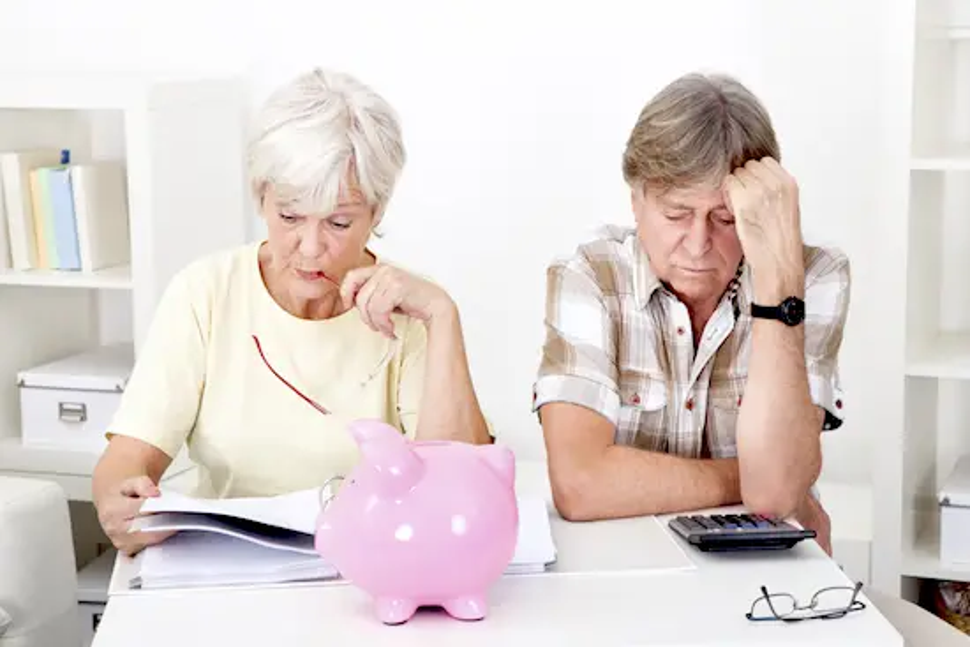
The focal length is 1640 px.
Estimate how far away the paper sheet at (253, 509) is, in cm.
187.0
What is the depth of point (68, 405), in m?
3.400
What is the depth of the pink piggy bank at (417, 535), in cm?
169.1
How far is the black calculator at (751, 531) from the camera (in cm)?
192.9
